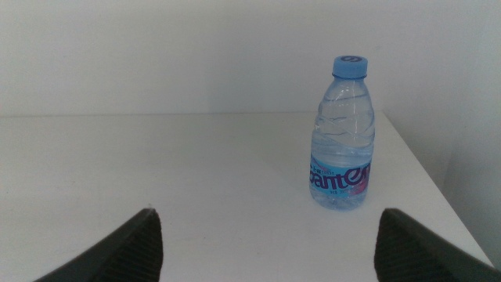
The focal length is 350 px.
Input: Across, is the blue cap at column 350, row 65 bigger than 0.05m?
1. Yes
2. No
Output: 2
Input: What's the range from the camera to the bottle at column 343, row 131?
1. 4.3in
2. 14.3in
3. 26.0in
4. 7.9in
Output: 2
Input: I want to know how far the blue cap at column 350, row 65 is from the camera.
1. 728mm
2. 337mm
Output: 2
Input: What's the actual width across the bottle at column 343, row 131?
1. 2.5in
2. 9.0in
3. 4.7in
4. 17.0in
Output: 1
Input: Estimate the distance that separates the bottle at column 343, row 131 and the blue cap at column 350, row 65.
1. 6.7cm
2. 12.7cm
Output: 1
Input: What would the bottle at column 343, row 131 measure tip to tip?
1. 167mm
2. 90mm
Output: 1
